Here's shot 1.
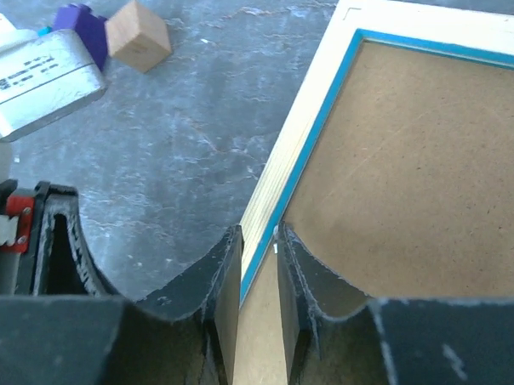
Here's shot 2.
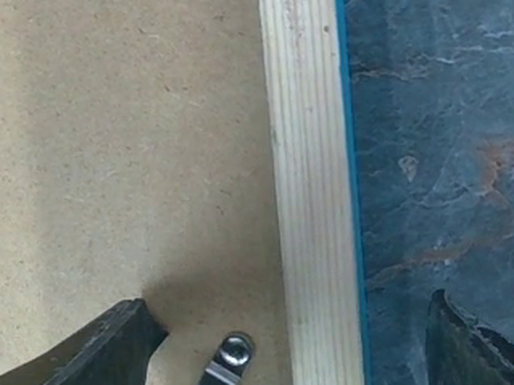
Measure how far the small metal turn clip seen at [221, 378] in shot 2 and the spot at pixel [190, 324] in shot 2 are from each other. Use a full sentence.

Between the small metal turn clip seen at [221, 378] in shot 2 and the spot at pixel [190, 324] in shot 2, the distance is 0.013 meters.

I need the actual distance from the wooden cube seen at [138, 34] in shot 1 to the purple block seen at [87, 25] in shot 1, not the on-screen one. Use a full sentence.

As the crow flies, the wooden cube seen at [138, 34] in shot 1 to the purple block seen at [87, 25] in shot 1 is 0.075 meters.

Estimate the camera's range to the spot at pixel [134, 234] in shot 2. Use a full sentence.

The distance from the camera to the spot at pixel [134, 234] in shot 2 comes out to 0.153 meters.

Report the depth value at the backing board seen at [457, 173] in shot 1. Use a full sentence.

Looking through the camera, the backing board seen at [457, 173] in shot 1 is about 0.147 meters away.

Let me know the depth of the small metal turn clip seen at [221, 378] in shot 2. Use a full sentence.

The small metal turn clip seen at [221, 378] in shot 2 has a depth from the camera of 0.151 meters.

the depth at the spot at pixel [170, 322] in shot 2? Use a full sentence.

By my estimate, the spot at pixel [170, 322] in shot 2 is 0.154 meters from the camera.

